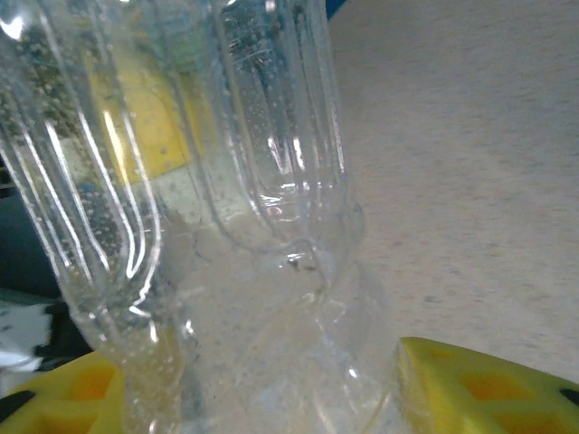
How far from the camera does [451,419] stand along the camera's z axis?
0.063 meters

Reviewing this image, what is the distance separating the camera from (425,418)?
0.244 feet

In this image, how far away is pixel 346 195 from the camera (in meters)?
0.425

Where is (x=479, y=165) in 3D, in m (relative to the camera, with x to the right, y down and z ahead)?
(0.184, -0.053, 0.343)

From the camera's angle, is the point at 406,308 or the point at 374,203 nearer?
the point at 406,308

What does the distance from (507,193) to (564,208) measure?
0.044 m

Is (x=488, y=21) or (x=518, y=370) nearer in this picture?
(x=518, y=370)

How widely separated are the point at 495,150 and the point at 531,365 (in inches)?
7.63

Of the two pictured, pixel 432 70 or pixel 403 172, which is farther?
pixel 432 70

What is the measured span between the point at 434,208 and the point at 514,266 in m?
0.089

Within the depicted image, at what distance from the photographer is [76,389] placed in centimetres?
6.6

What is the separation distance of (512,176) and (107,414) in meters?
0.359

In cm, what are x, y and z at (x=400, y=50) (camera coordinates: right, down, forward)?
(14.5, -22.6, 46.7)

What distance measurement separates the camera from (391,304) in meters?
0.340

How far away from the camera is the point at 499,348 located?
10.83 inches

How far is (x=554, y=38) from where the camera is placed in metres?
0.350

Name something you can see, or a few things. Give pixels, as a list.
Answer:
- bottle (253, 271)

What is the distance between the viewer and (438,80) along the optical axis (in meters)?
0.412
